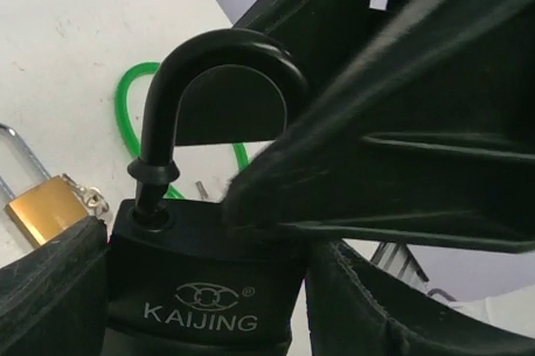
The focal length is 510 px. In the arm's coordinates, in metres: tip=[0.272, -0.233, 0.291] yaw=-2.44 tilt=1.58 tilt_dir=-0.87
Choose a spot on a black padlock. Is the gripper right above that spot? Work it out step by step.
Black padlock: at (202, 286)
Going straight down, the gripper lands at: (205, 228)
Error right in the image ≈ -0.007 m
Error up in the image ≈ -0.024 m
Image right, in the arm's axes = (cos(yaw), sin(yaw)) = (cos(-2.44), sin(-2.44)) = (-0.764, -0.645)
Image up, in the arm's axes = (-sin(yaw), cos(yaw)) = (0.645, -0.764)
Move = error right × image right + error up × image up = -0.007 × (-0.764, -0.645) + (-0.024) × (0.645, -0.764) = (-0.010, 0.023) m
New position = tip + move = (0.272, -0.233) + (-0.010, 0.023) = (0.262, -0.210) m
Length of the move = √((-0.010)² + 0.023²) = 0.025 m
Lined up (within 0.02 m)? 0.025 ≥ 0.02, so no
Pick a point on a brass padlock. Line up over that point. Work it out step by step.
Brass padlock: at (51, 206)
Going straight down, the gripper lands at: (205, 228)
Error right in the image ≈ 0.040 m (as if seen from straight overhead; perspective puts the point's pixel left of the landing spot)
Error up in the image ≈ 0.165 m
Image right, in the arm's axes = (cos(yaw), sin(yaw)) = (cos(-2.44), sin(-2.44)) = (-0.764, -0.645)
Image up, in the arm's axes = (-sin(yaw), cos(yaw)) = (0.645, -0.764)
Move = error right × image right + error up × image up = 0.040 × (-0.764, -0.645) + 0.165 × (0.645, -0.764) = (0.076, -0.152) m
New position = tip + move = (0.272, -0.233) + (0.076, -0.152) = (0.348, -0.385) m
Length of the move = √(0.076² + (-0.152)²) = 0.170 m
Lined up to begin with (within 0.02 m)? 0.170 ≥ 0.02, so no
